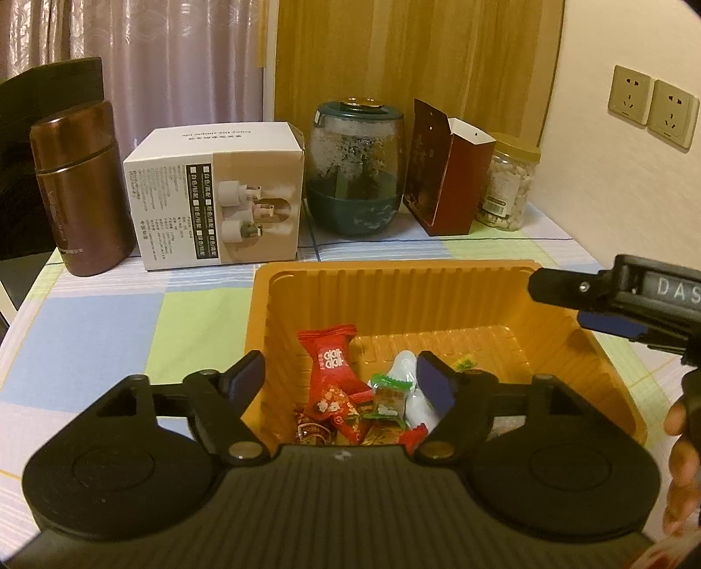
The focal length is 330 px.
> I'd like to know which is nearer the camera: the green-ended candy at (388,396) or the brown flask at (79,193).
The green-ended candy is closest.
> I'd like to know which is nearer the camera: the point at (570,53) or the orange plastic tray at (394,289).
The orange plastic tray at (394,289) is closest.
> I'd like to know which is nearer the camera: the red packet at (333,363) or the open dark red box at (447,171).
The red packet is closest.
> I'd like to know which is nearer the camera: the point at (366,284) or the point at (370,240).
The point at (366,284) is closest.
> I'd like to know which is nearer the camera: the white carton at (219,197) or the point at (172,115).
The white carton at (219,197) is closest.
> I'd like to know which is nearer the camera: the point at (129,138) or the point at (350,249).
The point at (350,249) is closest.
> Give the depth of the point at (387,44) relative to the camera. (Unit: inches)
Approximately 14.8 inches.
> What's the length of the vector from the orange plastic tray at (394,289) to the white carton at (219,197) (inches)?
My estimate is 7.5 inches.
